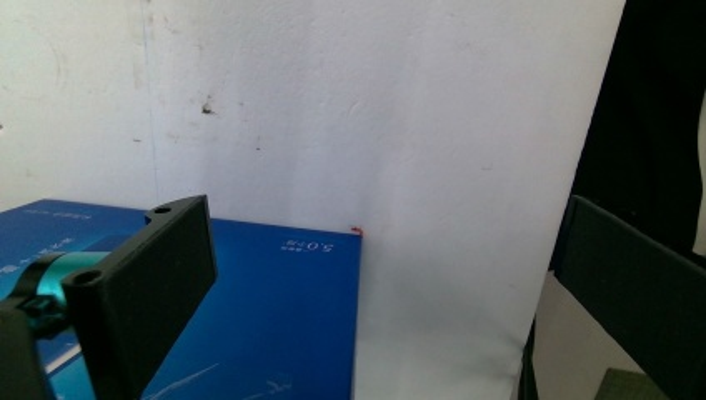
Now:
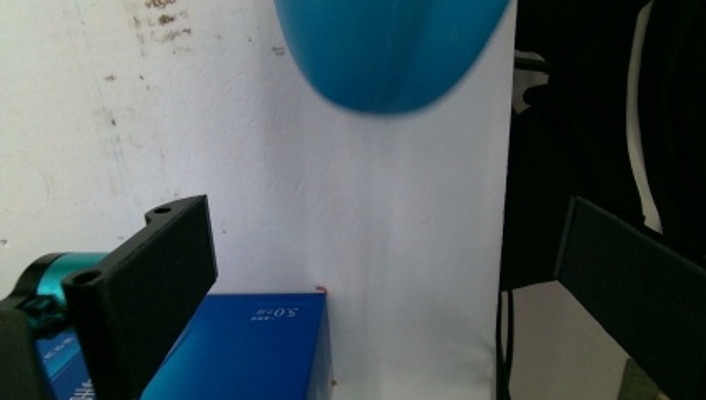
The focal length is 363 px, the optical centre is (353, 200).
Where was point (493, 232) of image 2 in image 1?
[560, 191]
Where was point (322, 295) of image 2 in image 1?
[357, 237]
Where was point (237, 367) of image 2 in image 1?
[270, 292]
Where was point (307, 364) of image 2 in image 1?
[352, 299]
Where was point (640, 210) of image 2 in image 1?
[698, 201]
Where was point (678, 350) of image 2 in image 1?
on the gripper
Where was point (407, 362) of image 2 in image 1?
[435, 324]
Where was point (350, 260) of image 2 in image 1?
[396, 202]
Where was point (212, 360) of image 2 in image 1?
[239, 282]
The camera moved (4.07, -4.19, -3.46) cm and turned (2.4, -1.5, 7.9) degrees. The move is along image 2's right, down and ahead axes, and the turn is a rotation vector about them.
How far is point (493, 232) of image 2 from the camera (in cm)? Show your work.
Match in image 1: (560, 191)
Lens distortion: small
Corrected for the turn = (560, 191) rotated by (-2.4, 1.5, -7.9) degrees = (570, 177)
Disparity in x = 570 - 493 = 77 px
Pixels from centre = 570 - 353 = 217 px
Depth = (focal length * move right - pixels from centre * move ahead) / disparity = (363 * 4.07 - 217 * (-3.46)) / 77 = (1477.41 - (-750.82)) / 77 = 2228.23 / 77 = 28.9 cm
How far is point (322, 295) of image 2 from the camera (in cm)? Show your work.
Match in image 1: (357, 237)
Lens distortion: small
Corrected for the turn = (357, 237) rotated by (-2.4, 1.5, -7.9) degrees = (373, 251)
Disparity in x = 373 - 322 = 51 px
Pixels from centre = 373 - 353 = 20 px
Depth = (focal length * move right - pixels from centre * move ahead) / disparity = (363 * 4.07 - 20 * (-3.46)) / 51 = (1477.41 - (-69.2)) / 51 = 1546.61 / 51 = 30.3 cm
